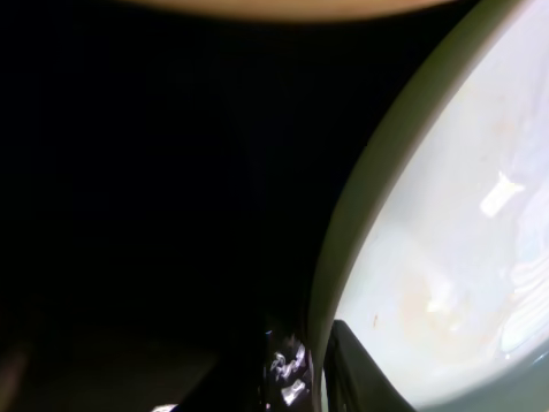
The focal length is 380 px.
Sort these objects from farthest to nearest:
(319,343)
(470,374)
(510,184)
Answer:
(470,374)
(510,184)
(319,343)

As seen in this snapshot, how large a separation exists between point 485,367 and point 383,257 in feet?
0.323

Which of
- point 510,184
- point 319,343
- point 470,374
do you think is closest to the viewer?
point 319,343

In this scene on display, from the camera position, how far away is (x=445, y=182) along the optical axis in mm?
96

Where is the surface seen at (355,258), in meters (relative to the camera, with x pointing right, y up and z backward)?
(0.019, -0.013, -0.089)

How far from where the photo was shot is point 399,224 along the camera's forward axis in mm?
98

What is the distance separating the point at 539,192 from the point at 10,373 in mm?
147

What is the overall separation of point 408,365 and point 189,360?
0.079 meters

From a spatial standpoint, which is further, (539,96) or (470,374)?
(470,374)

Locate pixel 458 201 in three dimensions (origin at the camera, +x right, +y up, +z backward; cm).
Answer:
(5.1, 0.1, -10.1)

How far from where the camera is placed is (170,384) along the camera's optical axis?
9.9 centimetres

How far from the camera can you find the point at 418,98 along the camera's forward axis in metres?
0.080

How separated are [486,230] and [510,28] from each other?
0.058m

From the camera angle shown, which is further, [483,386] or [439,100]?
[483,386]

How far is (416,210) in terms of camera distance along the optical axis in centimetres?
9.7

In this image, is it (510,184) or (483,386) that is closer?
(510,184)

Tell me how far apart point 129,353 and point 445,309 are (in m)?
0.098

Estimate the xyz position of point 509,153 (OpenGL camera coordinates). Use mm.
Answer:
(64, 14, -97)

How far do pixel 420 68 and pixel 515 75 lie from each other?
25mm

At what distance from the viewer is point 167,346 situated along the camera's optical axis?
0.091m

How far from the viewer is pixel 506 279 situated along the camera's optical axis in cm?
12.7

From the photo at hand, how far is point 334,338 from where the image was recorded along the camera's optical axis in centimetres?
7.5

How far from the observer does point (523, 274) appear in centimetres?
13.0
